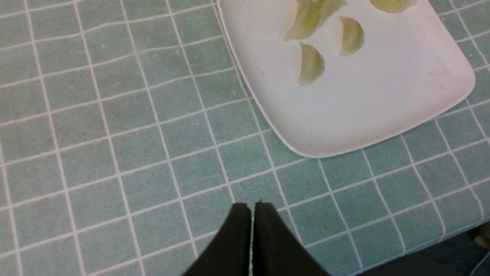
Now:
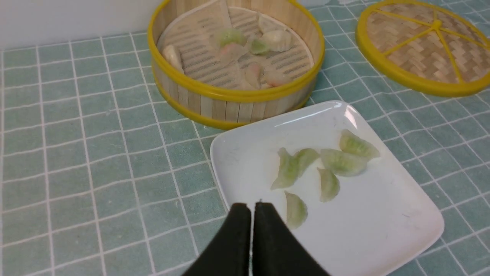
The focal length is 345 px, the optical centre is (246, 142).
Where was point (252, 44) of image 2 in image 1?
out of view
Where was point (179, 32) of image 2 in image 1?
out of view
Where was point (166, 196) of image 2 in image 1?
[166, 43]
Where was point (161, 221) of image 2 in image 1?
[162, 70]
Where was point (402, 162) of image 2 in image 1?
[439, 15]
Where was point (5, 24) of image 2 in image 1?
out of view
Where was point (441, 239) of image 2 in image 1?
[465, 100]
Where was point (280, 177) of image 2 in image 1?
[296, 26]
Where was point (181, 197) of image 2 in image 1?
[183, 46]
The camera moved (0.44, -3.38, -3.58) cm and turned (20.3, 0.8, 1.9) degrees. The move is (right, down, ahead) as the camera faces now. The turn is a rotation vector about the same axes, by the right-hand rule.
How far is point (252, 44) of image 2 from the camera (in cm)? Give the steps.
Same point in image 1: out of view, so can't triangulate
Depth ≈ 54.4 cm
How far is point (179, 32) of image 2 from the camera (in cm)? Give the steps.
Same point in image 1: out of view, so can't triangulate
Depth ≈ 55.2 cm
